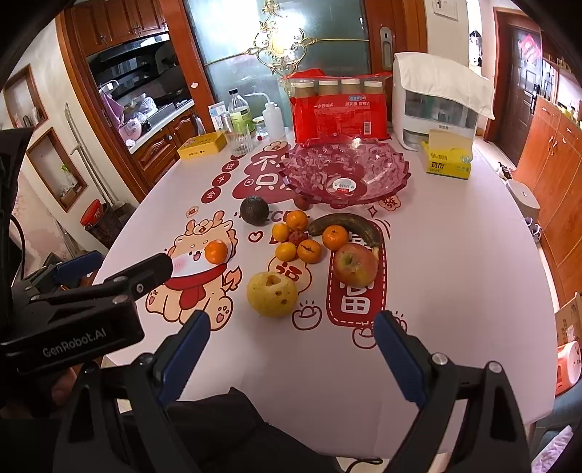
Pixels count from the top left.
If you slide a sheet of paper up over the printed photo from its bottom edge, which of the red package at pixel 356,114 or the red apple at pixel 354,261 gets hidden first?
Answer: The red apple.
In a camera frame with z pointing forward, is the z-offset from the red package at pixel 356,114 to the white appliance at pixel 437,92 positive or negative?
Answer: Negative.
If a background remover erased everything farther away than the nearer of the red apple at pixel 354,261 and the red package at pixel 356,114, would the red apple at pixel 354,261 survive?
Answer: Yes.
Splitting the image down the middle and listing items per half, on which half's list, left or right, does the yellow box at pixel 447,155 appear?
Answer: Right.
